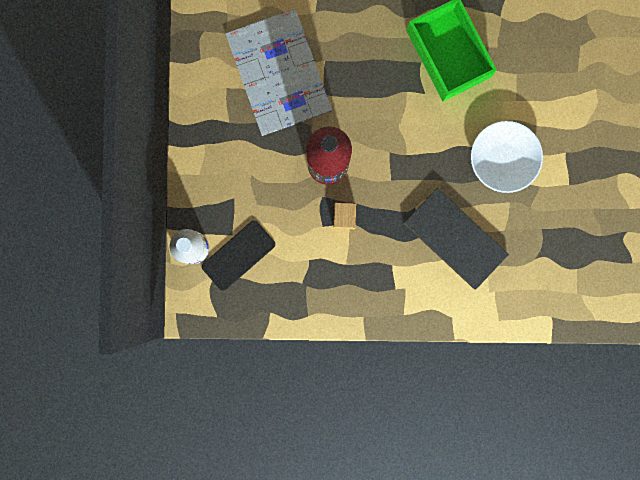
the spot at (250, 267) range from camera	2.1 m
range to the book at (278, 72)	2.1 m
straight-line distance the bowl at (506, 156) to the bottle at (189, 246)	0.7 m
